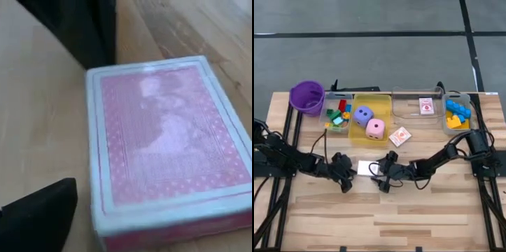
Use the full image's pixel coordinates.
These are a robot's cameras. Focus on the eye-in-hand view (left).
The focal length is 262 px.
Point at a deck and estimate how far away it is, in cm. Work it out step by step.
Position in the image: (172, 152)
Opposite edges: (89, 164), (246, 132)
Size in pixels = sqrt((246 - 89)**2 + (164 - 132)**2) = 160 px
Physical size ~ 6.3 cm
Distance from the camera = focal length * physical size / size in pixels = 262 * 6.3 / 160 = 10.3 cm
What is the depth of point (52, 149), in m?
0.13
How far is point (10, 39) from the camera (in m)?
0.19
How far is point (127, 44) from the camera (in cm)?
18.2
